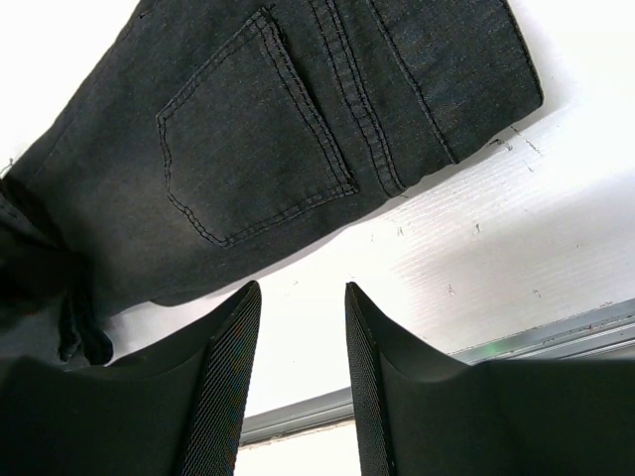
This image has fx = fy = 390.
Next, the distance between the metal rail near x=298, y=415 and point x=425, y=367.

0.341 meters.

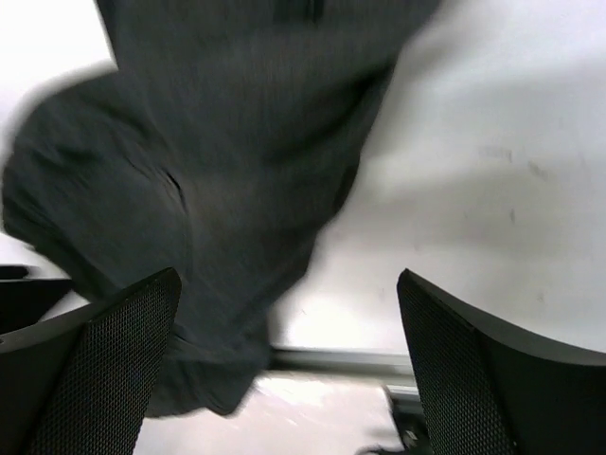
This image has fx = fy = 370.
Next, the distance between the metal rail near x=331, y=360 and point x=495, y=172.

0.201 meters.

